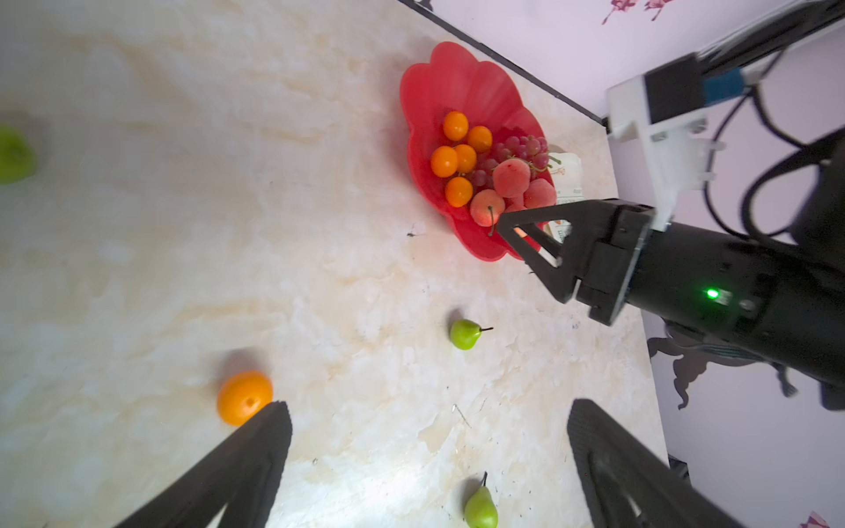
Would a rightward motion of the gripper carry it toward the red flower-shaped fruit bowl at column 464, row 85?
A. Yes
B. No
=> A
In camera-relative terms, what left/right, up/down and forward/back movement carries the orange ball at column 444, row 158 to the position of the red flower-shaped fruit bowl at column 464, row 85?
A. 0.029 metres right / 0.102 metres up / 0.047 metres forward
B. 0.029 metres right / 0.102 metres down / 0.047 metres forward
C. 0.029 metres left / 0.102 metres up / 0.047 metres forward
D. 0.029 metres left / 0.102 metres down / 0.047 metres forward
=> A
